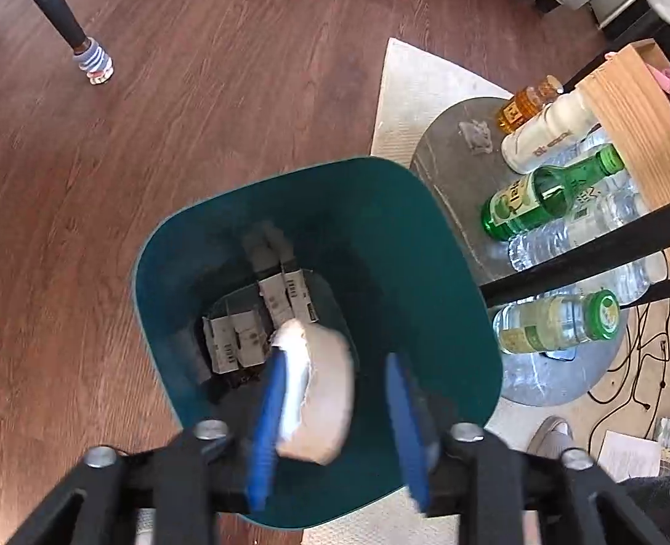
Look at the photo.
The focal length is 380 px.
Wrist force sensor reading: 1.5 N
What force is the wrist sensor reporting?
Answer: The wrist sensor is reporting 1.5 N.
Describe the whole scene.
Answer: A black gripper with blue fingertips is above a dark green bin that has a few pale boxes or cartons at the bottom, with a beige object between or just below the fingers. To the right, several bottles stand on a round grey table, with cables on the floor nearby. The floor on the left is reddish-brown with a wood look.
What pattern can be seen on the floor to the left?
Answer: Reddish-brown wood grain
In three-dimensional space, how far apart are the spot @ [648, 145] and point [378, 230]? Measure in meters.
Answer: about 0.276 metres
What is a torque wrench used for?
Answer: It is used to tighten a bolt or nut to a specific torque.
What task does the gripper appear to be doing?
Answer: It seems to be dropping a pale object into a bin.
